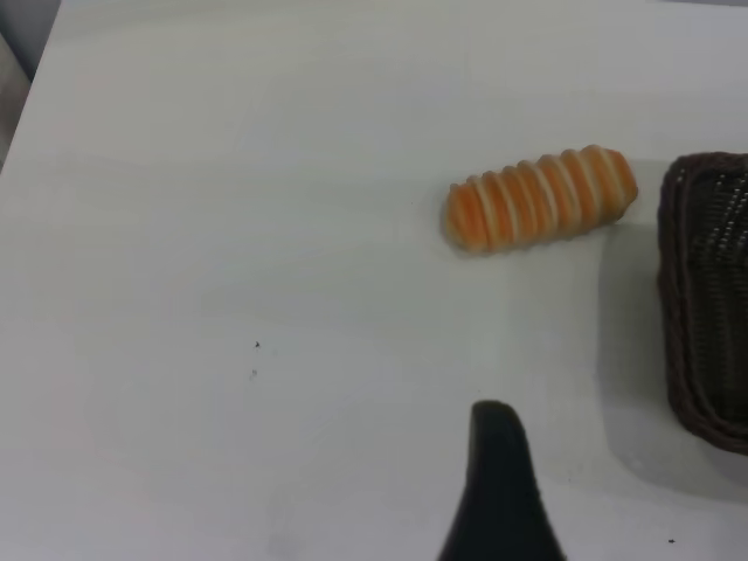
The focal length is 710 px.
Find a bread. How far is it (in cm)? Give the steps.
Location: (575, 192)
Edges: (444, 224), (633, 177)
Apparent span = √((633 − 444)² + (224 − 177)²) = 195 px
Real span ≈ 14.5 cm
Depth = focal length × real span / apparent span = 710 × 14.5 / 195 = 52.8 cm
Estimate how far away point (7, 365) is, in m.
0.488
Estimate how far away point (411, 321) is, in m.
0.513
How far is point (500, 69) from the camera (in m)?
0.621
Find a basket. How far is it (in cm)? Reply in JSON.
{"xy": [703, 219], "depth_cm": 50.5}
